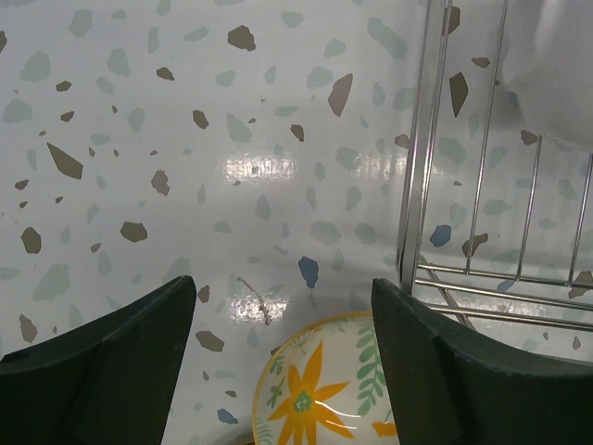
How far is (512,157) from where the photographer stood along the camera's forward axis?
0.749 feet

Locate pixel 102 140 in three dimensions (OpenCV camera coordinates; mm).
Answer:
(-137, -58, 245)

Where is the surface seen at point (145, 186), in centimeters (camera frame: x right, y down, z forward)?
(-10.7, -2.6, 24.5)

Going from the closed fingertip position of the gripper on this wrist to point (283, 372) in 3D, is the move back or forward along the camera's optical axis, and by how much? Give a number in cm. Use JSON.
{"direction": "forward", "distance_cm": 5.9}

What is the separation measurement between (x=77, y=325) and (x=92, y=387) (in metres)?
0.219

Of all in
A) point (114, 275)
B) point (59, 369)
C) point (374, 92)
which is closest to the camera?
point (59, 369)

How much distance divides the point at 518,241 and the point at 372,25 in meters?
0.167

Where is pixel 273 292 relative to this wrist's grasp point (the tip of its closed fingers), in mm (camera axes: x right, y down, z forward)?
(-11, 21, 97)

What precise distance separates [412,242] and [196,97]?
17.1cm

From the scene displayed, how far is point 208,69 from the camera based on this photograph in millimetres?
237

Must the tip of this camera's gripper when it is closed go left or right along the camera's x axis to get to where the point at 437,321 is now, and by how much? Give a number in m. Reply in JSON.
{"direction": "right", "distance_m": 0.044}

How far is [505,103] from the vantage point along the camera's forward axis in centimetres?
22.6

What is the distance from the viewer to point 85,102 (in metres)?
0.243

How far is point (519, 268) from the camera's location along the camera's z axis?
233mm

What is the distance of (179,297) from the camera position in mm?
128

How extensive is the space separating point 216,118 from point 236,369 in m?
0.172

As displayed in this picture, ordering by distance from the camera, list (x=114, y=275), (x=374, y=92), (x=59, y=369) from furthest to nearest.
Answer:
(x=114, y=275) → (x=374, y=92) → (x=59, y=369)

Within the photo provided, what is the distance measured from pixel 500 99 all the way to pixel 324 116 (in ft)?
0.367

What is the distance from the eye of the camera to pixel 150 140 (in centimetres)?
24.3

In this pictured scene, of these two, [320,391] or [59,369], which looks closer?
[59,369]

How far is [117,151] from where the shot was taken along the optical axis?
0.245 metres

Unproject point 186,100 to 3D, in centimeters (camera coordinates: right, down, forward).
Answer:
(-7.7, -8.3, 23.9)

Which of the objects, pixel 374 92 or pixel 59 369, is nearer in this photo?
pixel 59 369

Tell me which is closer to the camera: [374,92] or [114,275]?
[374,92]

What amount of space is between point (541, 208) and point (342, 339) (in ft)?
0.503

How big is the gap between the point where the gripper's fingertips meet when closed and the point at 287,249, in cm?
9.4

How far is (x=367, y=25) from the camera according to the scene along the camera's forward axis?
22.8cm
